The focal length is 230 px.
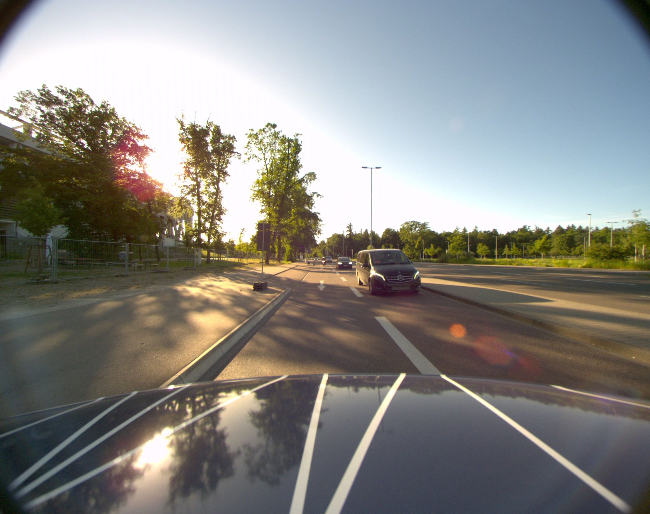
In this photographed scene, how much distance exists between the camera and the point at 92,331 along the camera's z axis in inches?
185

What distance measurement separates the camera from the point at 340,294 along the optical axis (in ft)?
33.8

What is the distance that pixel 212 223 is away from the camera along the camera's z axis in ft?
98.3

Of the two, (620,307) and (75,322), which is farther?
(620,307)

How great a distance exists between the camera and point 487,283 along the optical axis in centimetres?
1253

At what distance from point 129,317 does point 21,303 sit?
4.29 meters

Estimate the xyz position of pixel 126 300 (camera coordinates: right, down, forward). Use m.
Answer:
(-6.87, 1.41, 7.83)

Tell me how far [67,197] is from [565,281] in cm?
4148

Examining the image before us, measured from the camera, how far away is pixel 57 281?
1172 centimetres

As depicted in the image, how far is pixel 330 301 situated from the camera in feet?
28.4

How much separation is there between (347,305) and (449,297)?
362 centimetres

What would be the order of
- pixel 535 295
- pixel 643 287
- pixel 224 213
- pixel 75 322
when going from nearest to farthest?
1. pixel 75 322
2. pixel 535 295
3. pixel 643 287
4. pixel 224 213

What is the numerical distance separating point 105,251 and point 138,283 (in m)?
21.6

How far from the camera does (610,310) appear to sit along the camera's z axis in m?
6.22

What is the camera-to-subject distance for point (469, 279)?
1468cm

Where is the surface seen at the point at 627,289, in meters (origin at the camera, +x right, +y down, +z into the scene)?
(12.71, 1.27, 9.65)

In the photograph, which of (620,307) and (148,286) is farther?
(148,286)

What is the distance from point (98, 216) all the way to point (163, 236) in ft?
29.3

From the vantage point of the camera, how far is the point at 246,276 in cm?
1697

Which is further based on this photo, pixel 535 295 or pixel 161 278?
pixel 161 278

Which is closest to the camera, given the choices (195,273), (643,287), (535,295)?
(535,295)

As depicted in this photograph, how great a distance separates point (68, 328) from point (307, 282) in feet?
39.0

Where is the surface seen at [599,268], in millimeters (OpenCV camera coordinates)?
(25167, 813, 21048)
